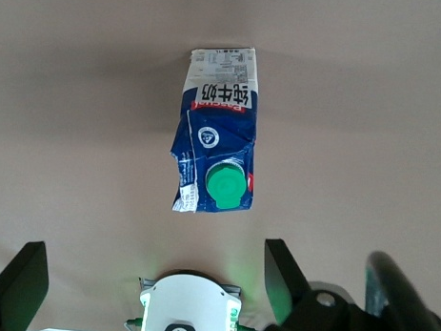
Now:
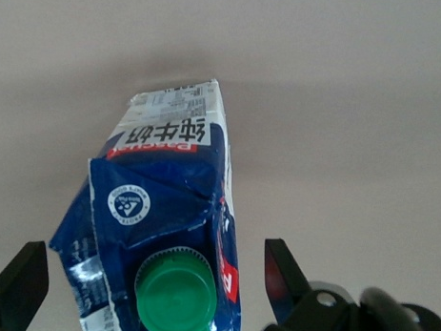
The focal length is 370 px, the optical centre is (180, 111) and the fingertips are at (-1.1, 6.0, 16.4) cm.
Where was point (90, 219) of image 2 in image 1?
[190, 143]
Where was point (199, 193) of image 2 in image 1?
[245, 137]
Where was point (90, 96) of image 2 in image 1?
[162, 46]
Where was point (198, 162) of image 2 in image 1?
[245, 119]
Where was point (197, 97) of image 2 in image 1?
[241, 63]
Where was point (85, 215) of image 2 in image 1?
[187, 139]
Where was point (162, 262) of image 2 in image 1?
[222, 168]
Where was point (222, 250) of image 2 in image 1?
[249, 166]
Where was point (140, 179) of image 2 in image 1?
[214, 125]
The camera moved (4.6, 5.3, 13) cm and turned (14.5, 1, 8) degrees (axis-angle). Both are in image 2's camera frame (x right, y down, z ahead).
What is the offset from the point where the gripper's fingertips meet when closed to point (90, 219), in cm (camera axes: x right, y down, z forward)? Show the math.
Match in image 1: (190, 143)
Lens distortion: small
Corrected for the turn = (190, 143) rotated by (-14.5, -1, -8) degrees = (195, 240)
Disparity in x = 195 - 90 = 105 px
Pixels from centre = 195 - 180 = 15 px
Depth = (focal length * move right - pixels from centre * move ahead) / disparity = (370 * 4.6 - 15 * 13) / 105 = (1702 - 195) / 105 = 1507 / 105 = 14.4 cm
Right of the camera = (x - centre x) * depth / focal length = (90 - 180) * 14.4 / 370 = -3.5 cm
Down from the camera = (y - centre y) * depth / focal length = (219 - 111) * 14.4 / 370 = 4.2 cm
Offset = (right, down, depth) - fingertips = (-3.5, 4.2, 14.4) - (-1.1, 6.0, 16.4) = (-2.4, -1.8, -2.0) cm
Between the fingers? no
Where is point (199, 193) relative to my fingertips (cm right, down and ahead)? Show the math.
Match in image 1: (245, 137)
Lens distortion: small
Corrected for the turn = (245, 137) rotated by (-14.5, -1, -8) degrees = (251, 225)
Disparity in x = 251 - 199 = 52 px
Pixels from centre = 251 - 180 = 71 px
Depth = (focal length * move right - pixels from centre * move ahead) / disparity = (370 * 4.6 - 71 * 13) / 52 = (1702 - 923) / 52 = 779 / 52 = 15.0 cm
Right of the camera = (x - centre x) * depth / focal length = (199 - 180) * 15.0 / 370 = 0.8 cm
Down from the camera = (y - centre y) * depth / focal length = (193 - 111) * 15.0 / 370 = 3.3 cm
Offset = (right, down, depth) - fingertips = (0.8, 3.3, 15.0) - (-1.1, 6.0, 16.4) = (1.9, -2.7, -1.4) cm
Between the fingers? no
